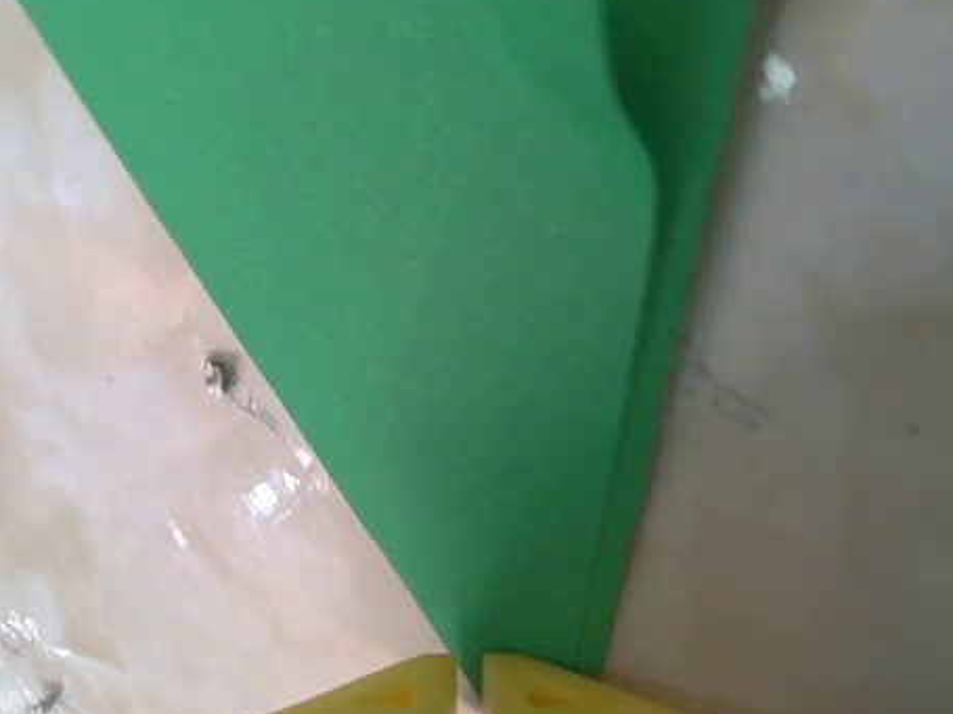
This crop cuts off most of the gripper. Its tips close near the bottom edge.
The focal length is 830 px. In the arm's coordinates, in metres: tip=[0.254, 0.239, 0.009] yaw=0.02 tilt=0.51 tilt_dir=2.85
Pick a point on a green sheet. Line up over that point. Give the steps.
Green sheet: at (413, 105)
Spot straight below the gripper: (479, 685)
Offset right in the image ≈ -0.002 m
Offset up in the image ≈ 0.063 m
Image right, in the arm's axes = (cos(yaw), sin(yaw)) = (cos(0.02), sin(0.02)) = (1.000, 0.020)
Image up, in the arm's axes = (-sin(yaw), cos(yaw)) = (-0.020, 1.000)
Move = offset right * image right + offset up * image up = -0.002 * (1.000, 0.020) + 0.063 * (-0.020, 1.000) = (-0.003, 0.063) m
New position = tip + move = (0.254, 0.239) + (-0.003, 0.063) = (0.251, 0.302) m
Length of the move = sqrt((-0.003)^2 + 0.063^2) = 0.063 m
Lined up before moving (within 0.02 m)? 0.063 >= 0.02, so no
